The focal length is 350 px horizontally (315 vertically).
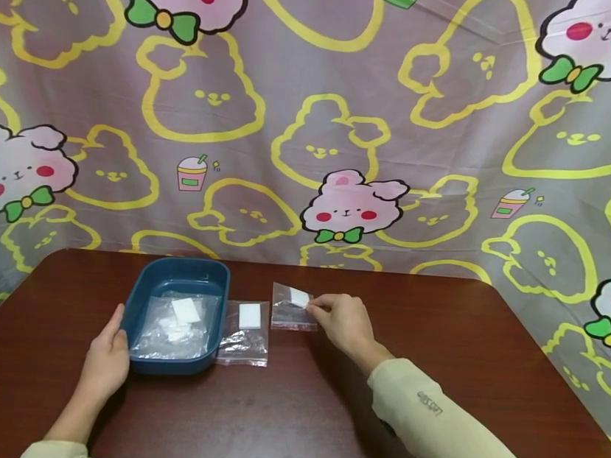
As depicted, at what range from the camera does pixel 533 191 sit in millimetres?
704

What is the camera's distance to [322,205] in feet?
2.23

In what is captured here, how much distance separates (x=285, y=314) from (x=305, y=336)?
6.7cm

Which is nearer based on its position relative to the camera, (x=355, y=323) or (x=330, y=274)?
(x=355, y=323)

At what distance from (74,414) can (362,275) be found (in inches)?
23.87

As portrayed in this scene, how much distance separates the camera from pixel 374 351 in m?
0.50

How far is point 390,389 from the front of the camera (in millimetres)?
424

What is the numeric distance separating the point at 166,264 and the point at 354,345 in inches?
15.60

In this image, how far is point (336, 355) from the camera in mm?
602

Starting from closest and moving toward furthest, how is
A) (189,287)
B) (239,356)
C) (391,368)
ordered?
(391,368), (239,356), (189,287)

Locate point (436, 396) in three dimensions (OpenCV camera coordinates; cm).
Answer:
(14.5, 20.7, 40.5)

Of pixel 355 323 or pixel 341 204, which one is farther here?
pixel 341 204

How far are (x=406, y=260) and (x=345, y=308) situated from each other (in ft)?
1.01

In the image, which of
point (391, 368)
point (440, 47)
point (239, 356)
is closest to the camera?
point (391, 368)

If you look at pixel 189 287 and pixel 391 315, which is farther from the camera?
pixel 391 315

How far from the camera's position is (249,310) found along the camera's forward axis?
0.66 meters

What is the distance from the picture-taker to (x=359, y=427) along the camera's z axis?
513 millimetres

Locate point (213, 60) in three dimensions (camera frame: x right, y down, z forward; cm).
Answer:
(-14.0, -28.3, 51.1)

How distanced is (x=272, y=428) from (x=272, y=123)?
508mm

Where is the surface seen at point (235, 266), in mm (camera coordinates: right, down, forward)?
(-160, 95, 789)

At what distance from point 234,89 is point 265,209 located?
10.17 inches

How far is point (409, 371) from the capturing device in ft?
1.41

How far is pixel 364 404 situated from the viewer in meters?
0.54
